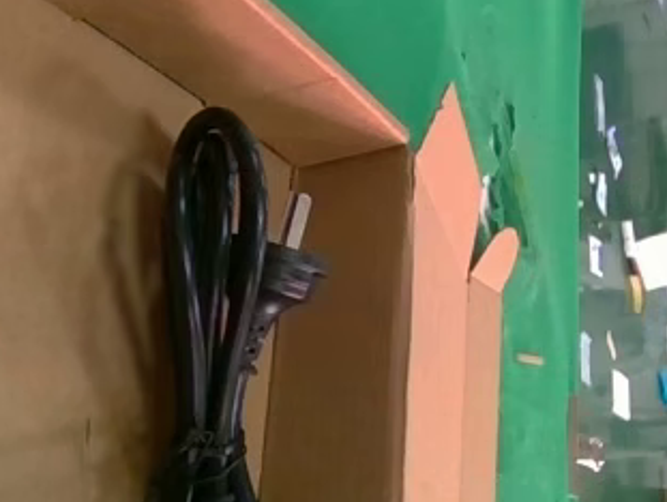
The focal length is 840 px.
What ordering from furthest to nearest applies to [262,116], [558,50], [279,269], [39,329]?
1. [558,50]
2. [262,116]
3. [279,269]
4. [39,329]

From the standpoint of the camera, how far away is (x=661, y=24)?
5012mm

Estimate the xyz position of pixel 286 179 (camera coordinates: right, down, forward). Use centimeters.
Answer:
(-1.8, -2.8, 32.5)

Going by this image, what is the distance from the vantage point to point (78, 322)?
23.3cm

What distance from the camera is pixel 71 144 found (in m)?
0.234

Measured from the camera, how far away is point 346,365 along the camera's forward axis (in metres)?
0.294

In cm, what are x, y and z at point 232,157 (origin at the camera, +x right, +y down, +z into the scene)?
(-2.9, -2.7, 24.7)

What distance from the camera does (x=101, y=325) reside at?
9.46 inches

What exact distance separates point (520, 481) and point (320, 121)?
0.313 meters

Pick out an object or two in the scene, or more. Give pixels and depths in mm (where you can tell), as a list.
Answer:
- box wall (348, 318): 298 mm
- cord (221, 318)

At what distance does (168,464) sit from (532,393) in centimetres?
35.2

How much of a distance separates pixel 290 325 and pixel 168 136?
8.3 centimetres

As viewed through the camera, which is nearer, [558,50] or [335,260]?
[335,260]

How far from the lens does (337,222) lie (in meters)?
0.311

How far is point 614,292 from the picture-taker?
3551 mm

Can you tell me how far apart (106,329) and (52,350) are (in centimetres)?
2.0

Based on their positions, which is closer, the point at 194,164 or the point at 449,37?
the point at 194,164

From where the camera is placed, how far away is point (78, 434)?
0.758 feet
